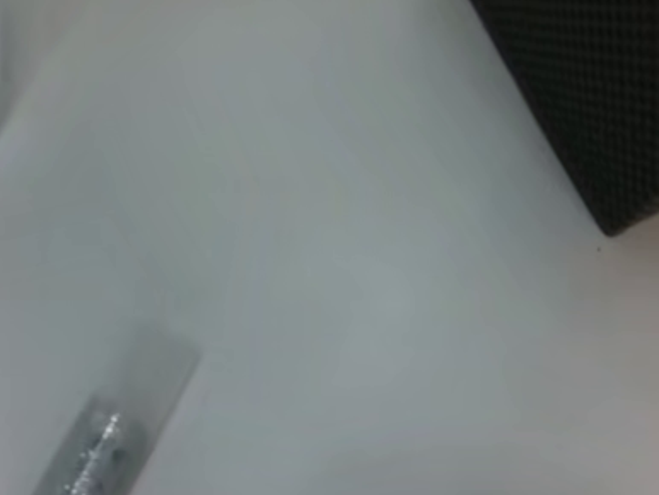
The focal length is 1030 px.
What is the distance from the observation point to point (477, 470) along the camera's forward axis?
0.200m

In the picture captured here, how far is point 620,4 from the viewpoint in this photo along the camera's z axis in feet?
0.517

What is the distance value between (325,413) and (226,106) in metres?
0.069

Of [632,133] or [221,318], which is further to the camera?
[221,318]

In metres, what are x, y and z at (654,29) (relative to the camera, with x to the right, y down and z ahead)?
(0.047, -0.031, 0.151)

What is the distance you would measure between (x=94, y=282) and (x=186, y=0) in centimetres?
6.5

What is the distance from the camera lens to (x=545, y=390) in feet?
0.667

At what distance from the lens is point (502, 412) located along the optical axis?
0.203 meters

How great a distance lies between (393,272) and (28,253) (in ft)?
0.248

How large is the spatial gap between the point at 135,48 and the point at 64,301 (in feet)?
0.187

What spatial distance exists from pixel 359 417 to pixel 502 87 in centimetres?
7.6

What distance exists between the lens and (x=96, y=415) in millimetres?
204

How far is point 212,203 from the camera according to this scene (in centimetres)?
21.6

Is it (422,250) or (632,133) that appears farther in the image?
(422,250)

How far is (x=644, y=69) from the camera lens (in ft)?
0.524

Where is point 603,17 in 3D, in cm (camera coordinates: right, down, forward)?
(4.3, -3.6, 16.5)

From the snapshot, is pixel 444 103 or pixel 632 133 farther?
pixel 444 103

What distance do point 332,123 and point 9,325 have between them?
3.08 inches

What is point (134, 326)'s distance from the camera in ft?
0.688

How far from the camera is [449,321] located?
207 millimetres

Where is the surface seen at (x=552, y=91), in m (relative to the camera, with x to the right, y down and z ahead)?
(0.043, -0.030, 0.199)
